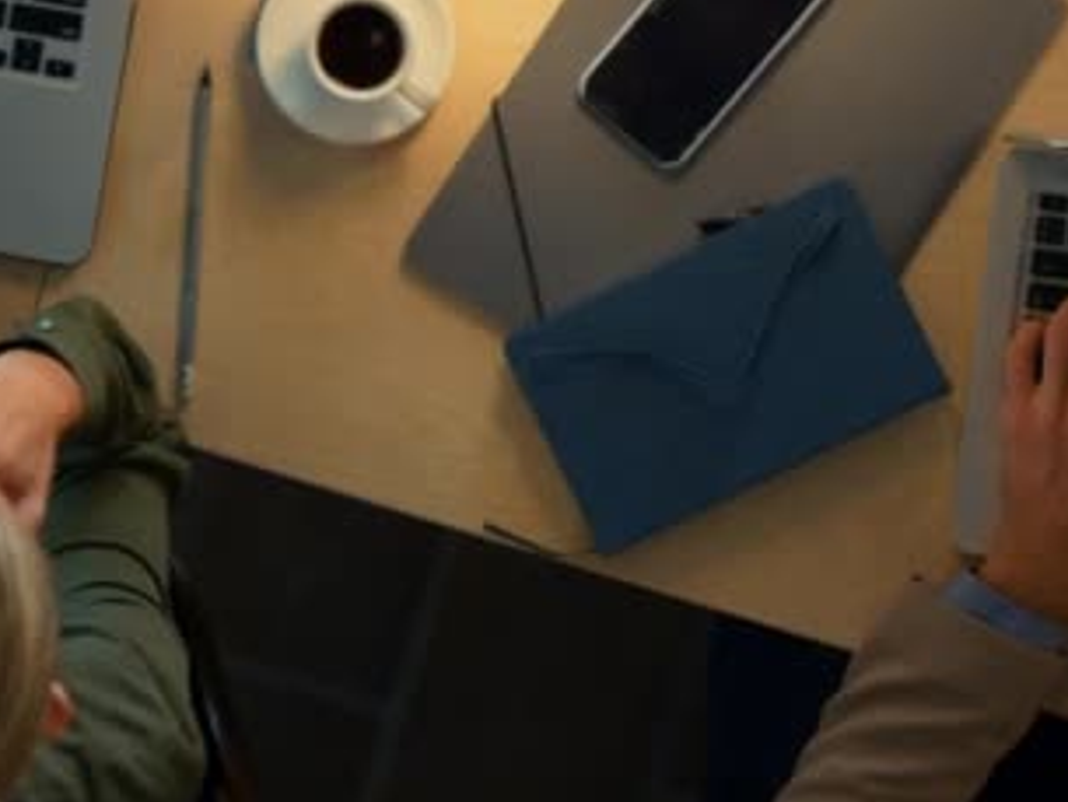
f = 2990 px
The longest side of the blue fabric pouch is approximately 0.2 m.
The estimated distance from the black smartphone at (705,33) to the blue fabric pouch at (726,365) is 0.2 m.
